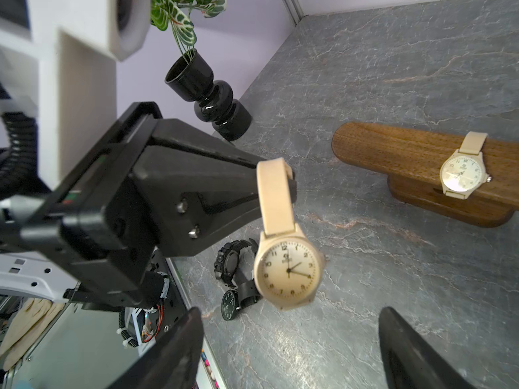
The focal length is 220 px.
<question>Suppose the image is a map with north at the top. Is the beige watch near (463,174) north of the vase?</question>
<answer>no</answer>
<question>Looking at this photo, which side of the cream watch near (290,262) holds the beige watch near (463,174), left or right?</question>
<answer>right</answer>
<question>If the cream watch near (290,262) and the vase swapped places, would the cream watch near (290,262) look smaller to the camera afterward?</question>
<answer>yes</answer>
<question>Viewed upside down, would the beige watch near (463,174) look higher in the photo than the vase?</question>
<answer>yes</answer>
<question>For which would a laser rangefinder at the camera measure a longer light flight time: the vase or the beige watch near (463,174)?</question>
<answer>the vase</answer>
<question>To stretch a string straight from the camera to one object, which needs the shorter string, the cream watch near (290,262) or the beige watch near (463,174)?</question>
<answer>the cream watch</answer>
